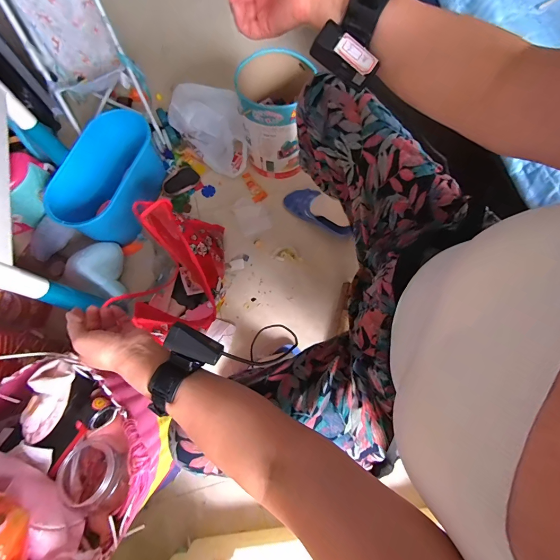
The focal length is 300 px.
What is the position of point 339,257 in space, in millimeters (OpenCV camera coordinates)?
(187, -69, 935)

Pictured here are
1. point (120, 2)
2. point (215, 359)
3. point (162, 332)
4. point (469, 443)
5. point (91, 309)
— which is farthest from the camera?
point (120, 2)

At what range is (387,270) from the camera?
43.8 centimetres

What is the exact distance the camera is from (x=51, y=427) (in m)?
0.477

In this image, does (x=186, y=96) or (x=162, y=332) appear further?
(x=186, y=96)

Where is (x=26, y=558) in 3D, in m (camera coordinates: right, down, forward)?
(-0.324, 0.356, 0.381)

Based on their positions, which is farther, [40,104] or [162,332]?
[40,104]

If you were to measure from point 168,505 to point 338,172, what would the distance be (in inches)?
33.75

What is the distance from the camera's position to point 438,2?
60.0 centimetres

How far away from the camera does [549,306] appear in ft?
0.640

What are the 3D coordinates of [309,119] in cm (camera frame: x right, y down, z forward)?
(5.0, -26.5, 49.3)

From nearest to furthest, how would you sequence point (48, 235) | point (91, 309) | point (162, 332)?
point (91, 309)
point (162, 332)
point (48, 235)

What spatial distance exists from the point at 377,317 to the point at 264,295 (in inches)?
21.15

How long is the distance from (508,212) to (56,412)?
32.95 inches

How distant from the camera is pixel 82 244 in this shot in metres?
1.001

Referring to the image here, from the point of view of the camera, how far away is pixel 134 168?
930mm

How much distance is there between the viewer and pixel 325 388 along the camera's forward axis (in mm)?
415

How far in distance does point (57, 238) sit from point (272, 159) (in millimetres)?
717

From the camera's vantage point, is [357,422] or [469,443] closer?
[469,443]

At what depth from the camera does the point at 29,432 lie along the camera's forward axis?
0.470m

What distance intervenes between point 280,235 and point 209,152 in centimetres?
39.0

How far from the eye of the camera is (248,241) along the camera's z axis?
973 millimetres

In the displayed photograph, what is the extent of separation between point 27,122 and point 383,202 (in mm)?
855
